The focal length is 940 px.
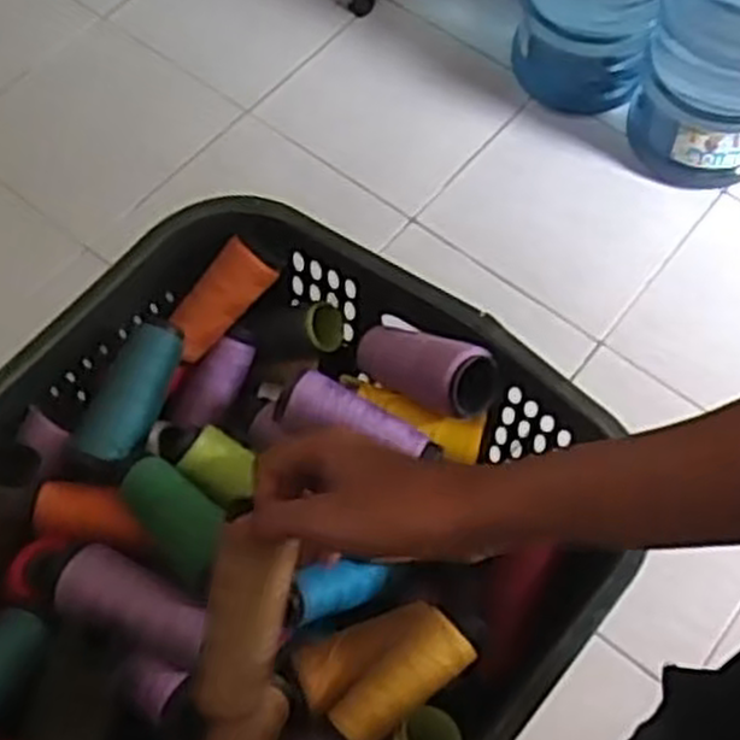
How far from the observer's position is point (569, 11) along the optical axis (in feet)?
5.273

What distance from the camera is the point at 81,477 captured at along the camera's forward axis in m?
0.648

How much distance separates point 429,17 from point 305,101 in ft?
1.068

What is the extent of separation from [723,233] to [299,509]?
1367mm

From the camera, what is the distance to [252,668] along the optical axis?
0.495 metres

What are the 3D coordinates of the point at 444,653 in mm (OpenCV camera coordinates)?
(46, 172, 569)

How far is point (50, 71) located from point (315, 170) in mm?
538

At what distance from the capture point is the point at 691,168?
161.1 centimetres

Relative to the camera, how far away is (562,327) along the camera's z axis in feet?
5.050

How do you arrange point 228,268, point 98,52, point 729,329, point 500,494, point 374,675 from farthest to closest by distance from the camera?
point 98,52 > point 729,329 > point 228,268 > point 374,675 > point 500,494

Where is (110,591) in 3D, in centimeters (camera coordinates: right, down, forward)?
(-15.6, 13.4, 57.8)

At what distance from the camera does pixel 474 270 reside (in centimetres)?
158.5

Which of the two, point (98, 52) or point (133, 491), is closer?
point (133, 491)

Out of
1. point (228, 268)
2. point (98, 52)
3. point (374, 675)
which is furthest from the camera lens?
point (98, 52)

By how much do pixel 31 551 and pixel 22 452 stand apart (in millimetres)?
64

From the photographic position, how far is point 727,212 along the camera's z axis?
1620 mm

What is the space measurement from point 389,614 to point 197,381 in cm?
23.9

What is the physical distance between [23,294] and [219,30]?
1.996 ft

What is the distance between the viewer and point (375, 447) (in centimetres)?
47.0

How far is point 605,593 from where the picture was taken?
0.570m

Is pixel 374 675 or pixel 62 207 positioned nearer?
pixel 374 675

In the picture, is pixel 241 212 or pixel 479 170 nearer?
pixel 241 212

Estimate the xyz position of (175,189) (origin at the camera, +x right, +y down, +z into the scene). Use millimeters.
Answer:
(-323, -301, 1592)
